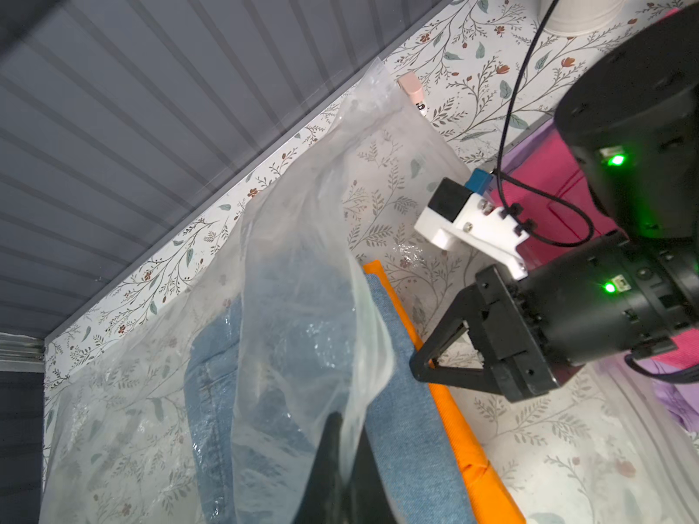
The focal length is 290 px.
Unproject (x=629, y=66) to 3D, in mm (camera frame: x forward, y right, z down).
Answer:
(115, 107, -70)

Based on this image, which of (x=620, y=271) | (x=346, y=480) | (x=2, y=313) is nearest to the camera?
(x=346, y=480)

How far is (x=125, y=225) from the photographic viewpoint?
20.26 inches

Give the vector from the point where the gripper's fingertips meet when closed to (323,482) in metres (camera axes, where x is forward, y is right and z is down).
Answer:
(-0.028, -0.004, -0.003)

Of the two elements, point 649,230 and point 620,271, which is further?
point 620,271

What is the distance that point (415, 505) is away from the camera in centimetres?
20.8

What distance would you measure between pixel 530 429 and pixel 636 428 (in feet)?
0.255

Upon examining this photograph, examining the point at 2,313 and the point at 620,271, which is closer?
the point at 620,271

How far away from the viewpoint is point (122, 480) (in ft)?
1.291

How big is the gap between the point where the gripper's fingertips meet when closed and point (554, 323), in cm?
13.3

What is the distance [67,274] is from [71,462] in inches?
11.57

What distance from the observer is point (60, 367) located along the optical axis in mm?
512

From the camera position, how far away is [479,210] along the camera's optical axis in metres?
0.216

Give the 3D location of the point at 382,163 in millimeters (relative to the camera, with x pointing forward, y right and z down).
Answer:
(426, 46, -134)

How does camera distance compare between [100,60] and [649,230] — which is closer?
[649,230]

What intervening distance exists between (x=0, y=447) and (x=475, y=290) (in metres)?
0.778

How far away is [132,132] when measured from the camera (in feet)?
1.382

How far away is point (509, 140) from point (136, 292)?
2.048 ft

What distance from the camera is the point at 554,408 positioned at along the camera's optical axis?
0.271 m

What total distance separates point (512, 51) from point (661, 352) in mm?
419

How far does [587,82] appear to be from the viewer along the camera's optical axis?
128mm

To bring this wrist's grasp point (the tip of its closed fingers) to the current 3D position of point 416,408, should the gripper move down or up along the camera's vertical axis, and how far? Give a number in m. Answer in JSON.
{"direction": "down", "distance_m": 0.054}

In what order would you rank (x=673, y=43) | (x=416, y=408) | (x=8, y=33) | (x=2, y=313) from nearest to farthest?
(x=673, y=43), (x=416, y=408), (x=8, y=33), (x=2, y=313)

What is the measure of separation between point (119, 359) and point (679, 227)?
63.8 centimetres

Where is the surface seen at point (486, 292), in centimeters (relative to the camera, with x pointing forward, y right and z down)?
(17.1, 7.8, 1.6)

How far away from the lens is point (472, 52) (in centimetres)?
43.5

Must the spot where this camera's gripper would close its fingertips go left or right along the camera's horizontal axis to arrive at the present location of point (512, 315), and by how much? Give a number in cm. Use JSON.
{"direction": "right", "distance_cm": 8.9}
